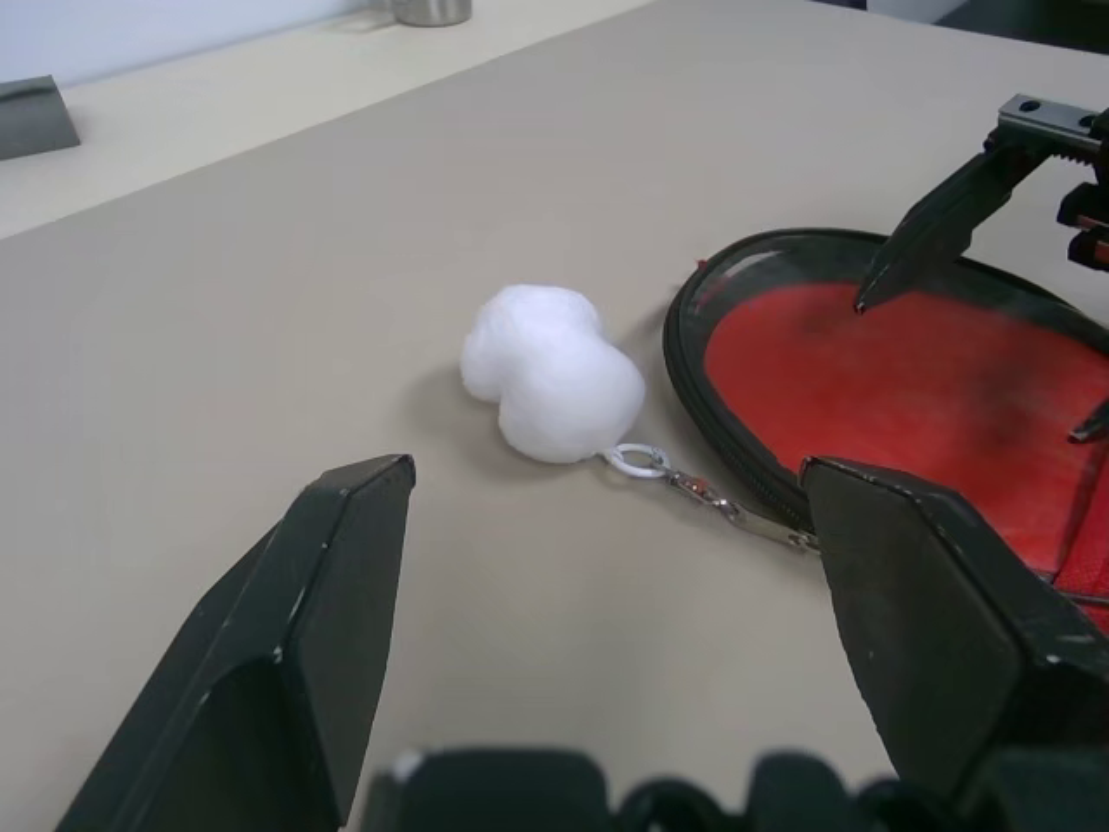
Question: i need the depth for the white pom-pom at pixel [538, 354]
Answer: 21.2 cm.

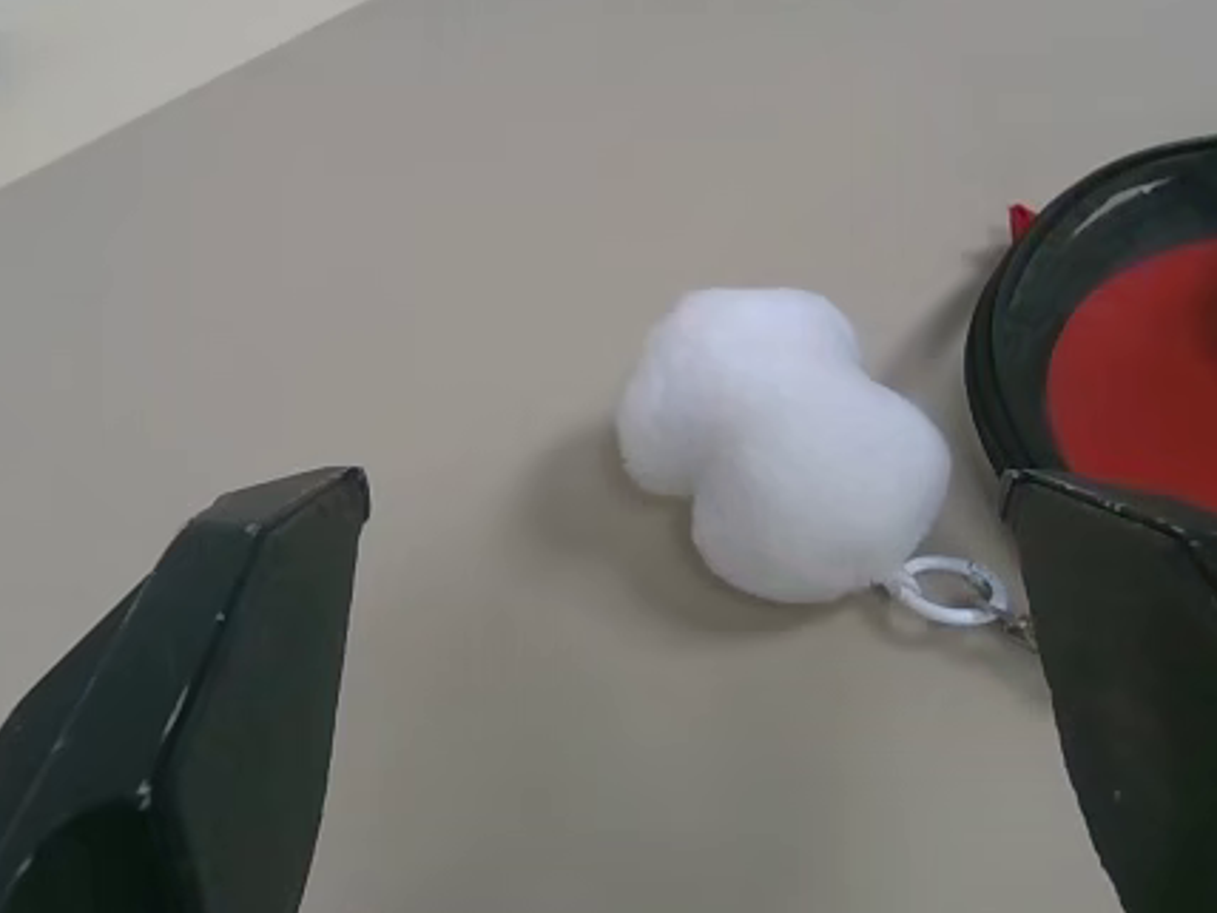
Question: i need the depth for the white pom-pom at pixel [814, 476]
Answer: 19.4 cm.

